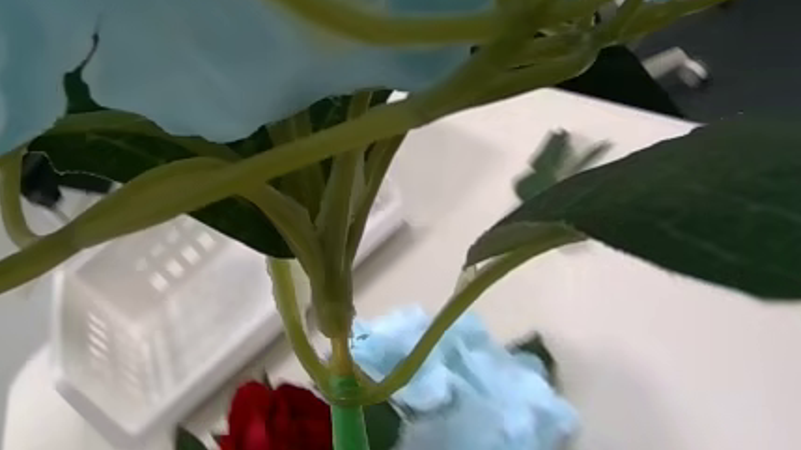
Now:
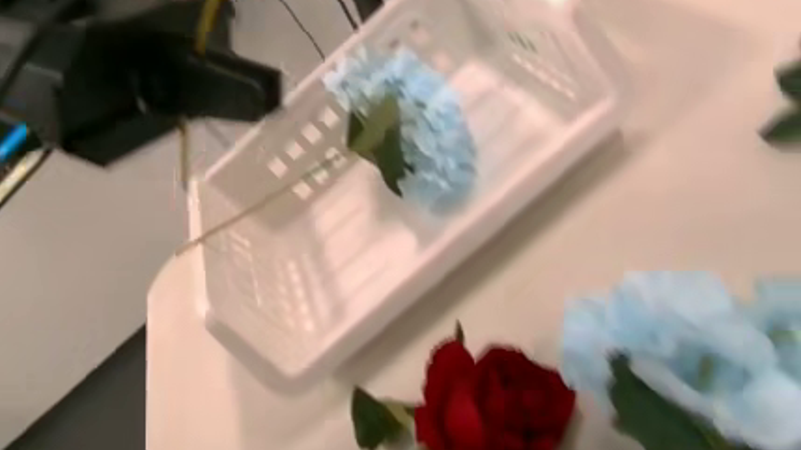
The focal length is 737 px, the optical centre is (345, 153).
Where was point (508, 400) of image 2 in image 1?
[293, 423]
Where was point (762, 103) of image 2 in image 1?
[503, 201]
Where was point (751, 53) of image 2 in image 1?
[501, 165]
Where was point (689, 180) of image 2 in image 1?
[450, 259]
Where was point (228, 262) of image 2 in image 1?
[85, 339]
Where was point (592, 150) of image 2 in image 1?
[389, 240]
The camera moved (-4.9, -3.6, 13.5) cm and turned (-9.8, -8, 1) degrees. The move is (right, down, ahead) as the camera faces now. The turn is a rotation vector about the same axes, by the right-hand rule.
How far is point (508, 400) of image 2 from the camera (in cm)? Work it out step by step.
In image 1: (293, 423)
Lens distortion: small
Without the rotation = (293, 423) rotated by (9.8, 8, -1) degrees = (400, 287)
Disparity in y = 287 - 400 = -113 px
Pixels from centre = 287 - 153 = 134 px
Depth = (focal length * move down - pixels from centre * move ahead) / disparity = (737 * (-3.6) - 134 * 13.5) / (-113) = (-2653.2 - 1809) / (-113) = -4462.2 / (-113) = 39.5 cm
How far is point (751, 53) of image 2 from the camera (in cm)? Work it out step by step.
In image 1: (501, 165)
Lens distortion: small
Without the rotation = (501, 165) rotated by (9.8, 8, -1) degrees = (615, 32)
Disparity in x = 615 - 751 = -136 px
Pixels from centre = 615 - 345 = 270 px
Depth = (focal length * move right - pixels from centre * move ahead) / disparity = (737 * (-4.9) - 270 * 13.5) / (-136) = (-3611.3 - 3645) / (-136) = -7256.3 / (-136) = 53.4 cm
